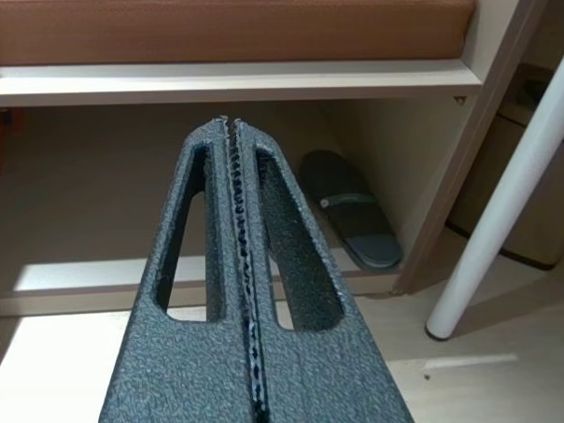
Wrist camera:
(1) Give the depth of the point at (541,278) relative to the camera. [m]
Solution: 1.164 meters
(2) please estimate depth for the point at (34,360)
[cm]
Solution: 85.7 centimeters
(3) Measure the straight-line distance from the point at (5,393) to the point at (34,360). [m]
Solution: 0.062 meters
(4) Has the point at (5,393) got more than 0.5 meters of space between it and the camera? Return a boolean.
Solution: true
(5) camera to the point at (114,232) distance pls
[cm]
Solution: 98.4 centimeters
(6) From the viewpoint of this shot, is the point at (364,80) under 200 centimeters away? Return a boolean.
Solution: true
